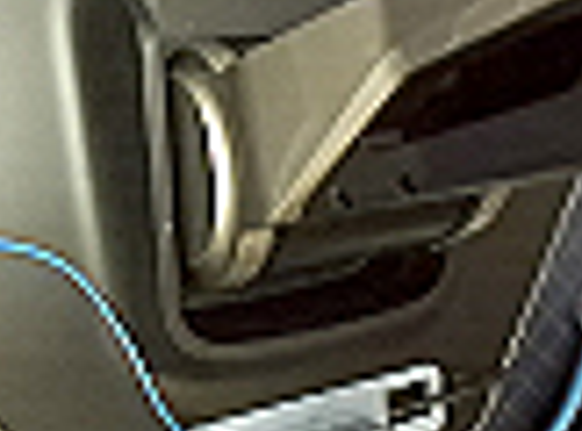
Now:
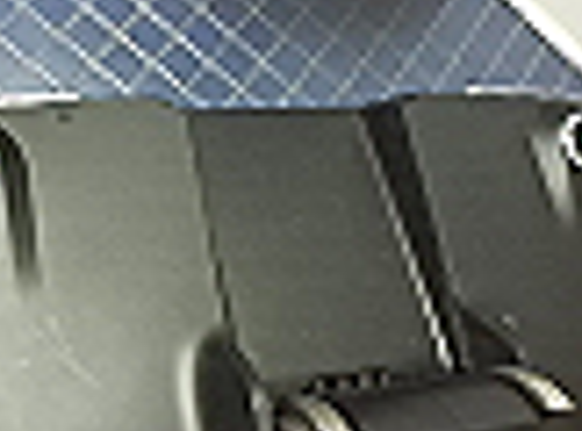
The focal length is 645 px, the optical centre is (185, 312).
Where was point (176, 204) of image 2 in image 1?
out of view
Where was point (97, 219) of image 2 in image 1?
out of view
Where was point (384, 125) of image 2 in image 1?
out of view
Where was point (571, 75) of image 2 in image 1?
out of view
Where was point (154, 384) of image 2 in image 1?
[19, 19]
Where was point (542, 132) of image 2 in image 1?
out of view
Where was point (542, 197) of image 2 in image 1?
out of view
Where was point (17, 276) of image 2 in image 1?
out of view
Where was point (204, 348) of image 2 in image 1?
out of view
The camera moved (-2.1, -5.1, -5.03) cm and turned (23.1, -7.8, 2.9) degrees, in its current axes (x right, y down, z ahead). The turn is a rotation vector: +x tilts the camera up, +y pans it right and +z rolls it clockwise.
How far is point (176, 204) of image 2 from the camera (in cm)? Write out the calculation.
Match in image 1: out of view, so can't triangulate
Depth by eye ≈ 46.4 cm
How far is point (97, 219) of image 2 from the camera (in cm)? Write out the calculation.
Match in image 1: out of view, so can't triangulate
Depth by eye ≈ 44.6 cm
